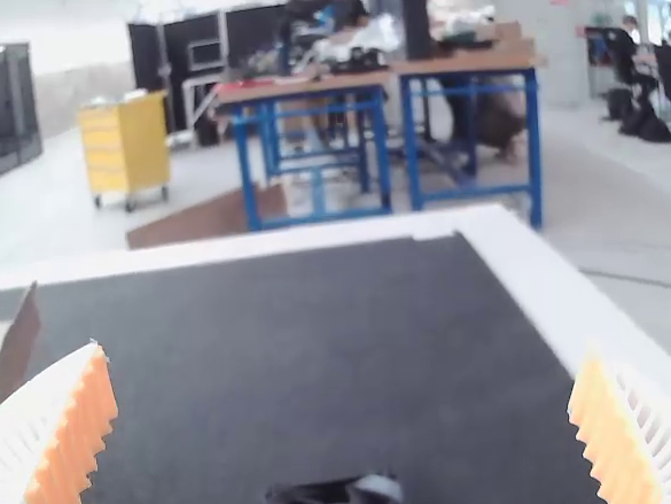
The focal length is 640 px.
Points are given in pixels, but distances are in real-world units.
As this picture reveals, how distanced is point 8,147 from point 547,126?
618.9 cm

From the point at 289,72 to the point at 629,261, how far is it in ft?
6.674

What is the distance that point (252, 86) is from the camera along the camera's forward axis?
2.775 meters

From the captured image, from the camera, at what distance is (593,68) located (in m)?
6.804

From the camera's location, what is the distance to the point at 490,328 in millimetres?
674

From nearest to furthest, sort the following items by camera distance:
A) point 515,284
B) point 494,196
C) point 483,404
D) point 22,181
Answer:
point 483,404 → point 515,284 → point 494,196 → point 22,181

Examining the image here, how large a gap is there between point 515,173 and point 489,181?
342mm

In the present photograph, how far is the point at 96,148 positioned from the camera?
176.26 inches

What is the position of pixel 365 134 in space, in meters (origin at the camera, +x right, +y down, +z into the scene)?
(0.212, -0.835, 4.452)

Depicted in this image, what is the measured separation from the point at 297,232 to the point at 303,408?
59.9 cm

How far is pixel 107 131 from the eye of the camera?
4367 millimetres

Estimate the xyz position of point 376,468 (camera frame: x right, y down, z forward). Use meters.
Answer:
(0.032, 0.167, 0.465)

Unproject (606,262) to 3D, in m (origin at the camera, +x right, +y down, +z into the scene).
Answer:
(1.409, 0.048, 3.025)

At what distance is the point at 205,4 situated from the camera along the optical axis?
7205 mm

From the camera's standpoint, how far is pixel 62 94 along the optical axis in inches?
282.76

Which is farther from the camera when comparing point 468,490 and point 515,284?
point 515,284

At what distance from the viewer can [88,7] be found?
7.362 meters

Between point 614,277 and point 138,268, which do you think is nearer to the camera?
point 138,268

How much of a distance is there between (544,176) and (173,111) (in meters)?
4.300

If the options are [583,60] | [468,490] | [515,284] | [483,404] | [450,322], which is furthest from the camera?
[583,60]

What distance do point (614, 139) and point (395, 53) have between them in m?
3.913

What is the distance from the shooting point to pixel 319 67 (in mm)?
2954

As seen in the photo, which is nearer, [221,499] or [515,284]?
[221,499]
